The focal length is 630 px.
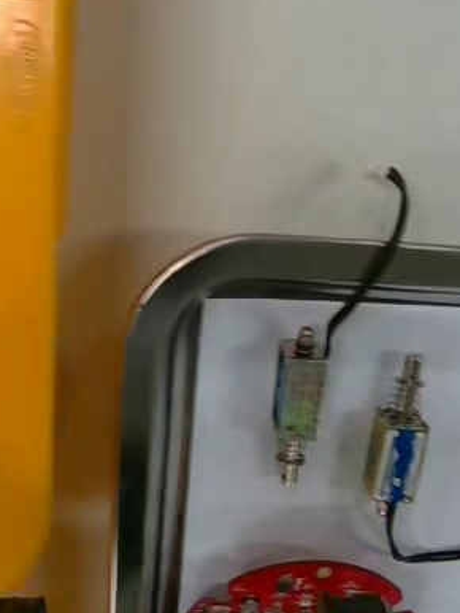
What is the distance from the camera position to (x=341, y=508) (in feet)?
0.76

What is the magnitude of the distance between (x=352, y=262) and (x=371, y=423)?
73 millimetres

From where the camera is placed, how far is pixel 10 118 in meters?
0.12

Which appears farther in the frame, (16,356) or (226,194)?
(226,194)

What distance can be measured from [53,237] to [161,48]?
3.34 inches

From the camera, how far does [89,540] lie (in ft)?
0.73

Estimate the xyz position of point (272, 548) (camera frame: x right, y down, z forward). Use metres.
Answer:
(0.016, 0.091, 0.232)

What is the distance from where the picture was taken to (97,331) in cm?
20.2

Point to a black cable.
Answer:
(384, 262)

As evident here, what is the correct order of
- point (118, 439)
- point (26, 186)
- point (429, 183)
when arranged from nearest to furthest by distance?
point (26, 186) → point (118, 439) → point (429, 183)

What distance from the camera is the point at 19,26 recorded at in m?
0.12

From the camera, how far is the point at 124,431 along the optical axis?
181 mm

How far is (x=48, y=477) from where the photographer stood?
0.466 ft

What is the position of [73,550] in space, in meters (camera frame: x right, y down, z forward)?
(-0.057, 0.089, 0.223)

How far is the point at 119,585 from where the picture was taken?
194 millimetres

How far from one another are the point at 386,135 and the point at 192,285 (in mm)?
80

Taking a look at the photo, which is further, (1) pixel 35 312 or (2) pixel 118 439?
(2) pixel 118 439
